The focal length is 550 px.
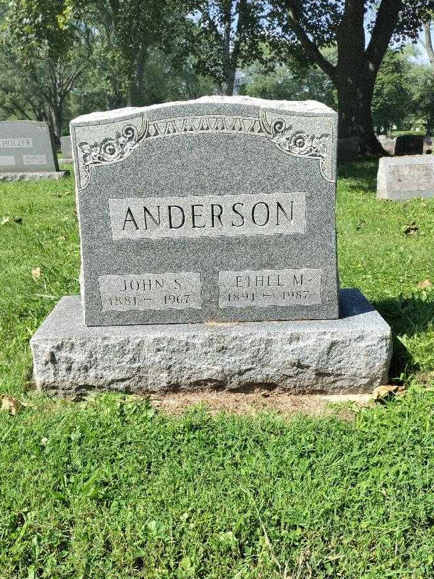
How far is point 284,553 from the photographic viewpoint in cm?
215

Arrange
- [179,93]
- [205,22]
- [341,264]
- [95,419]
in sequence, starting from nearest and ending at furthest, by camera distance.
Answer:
1. [95,419]
2. [341,264]
3. [205,22]
4. [179,93]

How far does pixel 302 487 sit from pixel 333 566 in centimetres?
41

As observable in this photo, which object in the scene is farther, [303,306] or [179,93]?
[179,93]

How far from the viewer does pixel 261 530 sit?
2.26m

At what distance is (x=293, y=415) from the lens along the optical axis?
3156 mm

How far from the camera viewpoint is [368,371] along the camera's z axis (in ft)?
10.8

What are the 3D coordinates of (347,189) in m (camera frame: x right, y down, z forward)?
(2.27, -1.73, 9.69)

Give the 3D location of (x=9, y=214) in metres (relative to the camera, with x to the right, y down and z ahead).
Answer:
(-3.11, -1.13, 8.31)

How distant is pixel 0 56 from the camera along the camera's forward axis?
38.4 meters

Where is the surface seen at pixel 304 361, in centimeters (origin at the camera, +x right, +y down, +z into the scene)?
(52, 43, 329)

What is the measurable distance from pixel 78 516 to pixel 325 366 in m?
1.64

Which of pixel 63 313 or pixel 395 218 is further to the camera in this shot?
pixel 395 218

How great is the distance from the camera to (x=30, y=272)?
17.3ft

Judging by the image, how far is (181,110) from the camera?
314cm

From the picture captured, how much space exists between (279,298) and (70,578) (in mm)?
1926

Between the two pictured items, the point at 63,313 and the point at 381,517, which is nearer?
the point at 381,517

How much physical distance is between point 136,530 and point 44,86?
4502 centimetres

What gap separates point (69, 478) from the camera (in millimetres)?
2597

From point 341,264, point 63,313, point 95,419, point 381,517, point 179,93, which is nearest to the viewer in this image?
point 381,517

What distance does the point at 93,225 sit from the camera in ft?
10.7

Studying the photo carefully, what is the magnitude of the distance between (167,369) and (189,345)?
0.67 ft

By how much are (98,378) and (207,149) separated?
1495mm
